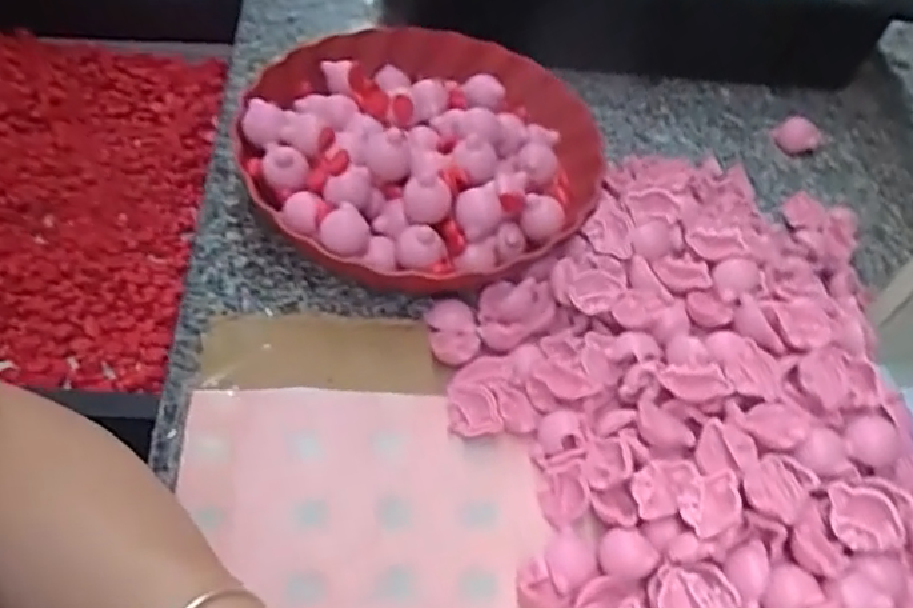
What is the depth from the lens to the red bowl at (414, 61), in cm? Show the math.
Edges: (235, 160), (606, 160)
Physical size across the line of sight ≈ 25.4 cm
Size in pixels = 606 - 235 = 371 px
Focal length ≈ 780 px
Distance = focal length × physical size / size in pixels = 780 × 25.4 / 371 = 53.4 cm
